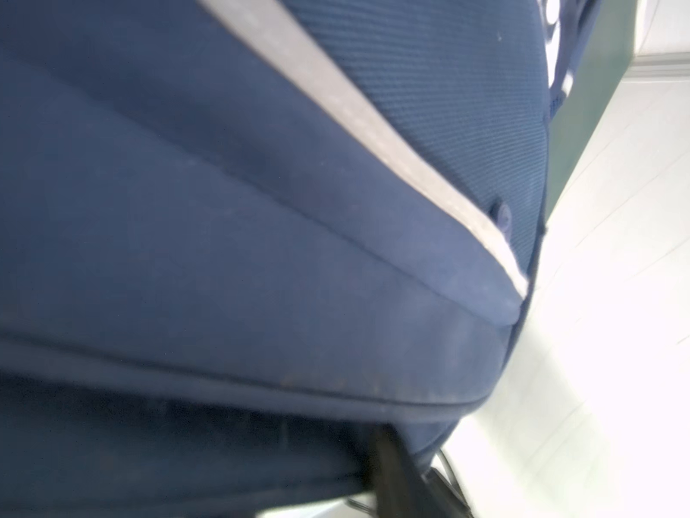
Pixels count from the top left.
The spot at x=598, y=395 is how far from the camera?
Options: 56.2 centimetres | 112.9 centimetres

56.2 centimetres

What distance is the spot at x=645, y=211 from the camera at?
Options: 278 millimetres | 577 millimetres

577 millimetres

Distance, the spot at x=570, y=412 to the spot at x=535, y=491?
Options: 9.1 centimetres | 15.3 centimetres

15.3 centimetres

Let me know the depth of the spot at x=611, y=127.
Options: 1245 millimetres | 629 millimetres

629 millimetres

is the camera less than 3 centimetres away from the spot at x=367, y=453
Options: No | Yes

No

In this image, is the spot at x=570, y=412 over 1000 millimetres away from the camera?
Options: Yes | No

No

